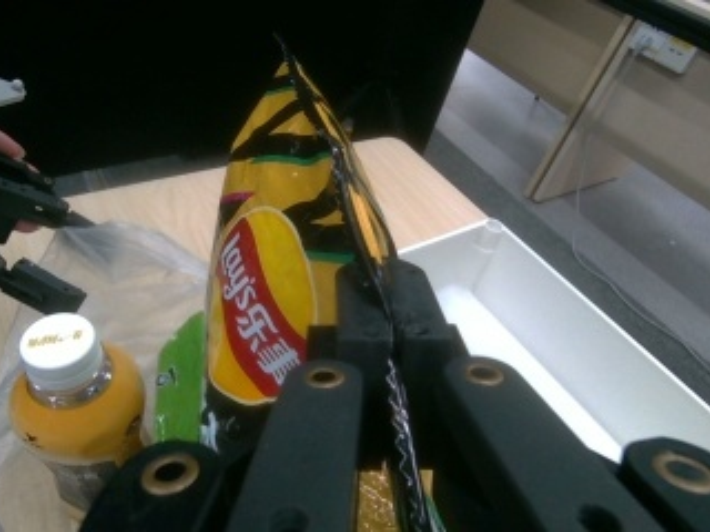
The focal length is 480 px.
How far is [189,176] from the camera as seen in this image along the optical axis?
0.548 metres

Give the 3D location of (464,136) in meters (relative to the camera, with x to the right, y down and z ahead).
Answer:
(0.480, -0.571, 2.145)

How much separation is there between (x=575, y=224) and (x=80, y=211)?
5.729 feet

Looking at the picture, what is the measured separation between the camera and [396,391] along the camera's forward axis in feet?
0.258

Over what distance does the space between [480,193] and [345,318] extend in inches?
72.68

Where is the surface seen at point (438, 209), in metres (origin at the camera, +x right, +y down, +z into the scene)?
(0.102, -0.070, 0.605)

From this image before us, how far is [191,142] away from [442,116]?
4.079 ft

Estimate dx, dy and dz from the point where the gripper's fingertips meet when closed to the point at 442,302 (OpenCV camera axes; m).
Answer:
(0.084, 0.030, 0.376)

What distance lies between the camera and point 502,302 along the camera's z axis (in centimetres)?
48.2

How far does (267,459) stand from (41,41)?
1309mm

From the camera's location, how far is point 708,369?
1.457 metres

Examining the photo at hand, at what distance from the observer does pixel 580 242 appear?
1.757 meters

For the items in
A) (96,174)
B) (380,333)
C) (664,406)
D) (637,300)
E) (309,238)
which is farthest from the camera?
(637,300)

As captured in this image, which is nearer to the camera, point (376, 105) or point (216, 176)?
point (216, 176)

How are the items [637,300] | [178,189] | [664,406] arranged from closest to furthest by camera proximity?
1. [664,406]
2. [178,189]
3. [637,300]

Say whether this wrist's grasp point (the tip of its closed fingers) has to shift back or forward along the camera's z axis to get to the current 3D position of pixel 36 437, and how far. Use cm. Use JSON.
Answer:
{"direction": "forward", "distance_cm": 9.3}

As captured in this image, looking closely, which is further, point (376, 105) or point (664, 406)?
point (376, 105)

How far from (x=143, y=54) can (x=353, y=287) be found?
4.315 ft

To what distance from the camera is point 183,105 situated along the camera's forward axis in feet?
4.371

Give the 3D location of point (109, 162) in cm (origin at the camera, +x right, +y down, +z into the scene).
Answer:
(-70.8, -29.8, 135.6)

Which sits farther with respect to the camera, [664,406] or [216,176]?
[216,176]

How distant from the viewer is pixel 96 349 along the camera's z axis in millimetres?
205

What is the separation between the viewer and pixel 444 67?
137.7 cm

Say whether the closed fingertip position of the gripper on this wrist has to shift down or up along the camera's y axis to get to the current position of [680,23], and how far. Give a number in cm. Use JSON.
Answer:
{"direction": "up", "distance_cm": 46.4}

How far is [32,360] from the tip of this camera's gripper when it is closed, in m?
0.158

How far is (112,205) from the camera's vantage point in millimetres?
491

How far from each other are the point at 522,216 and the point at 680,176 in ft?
1.611
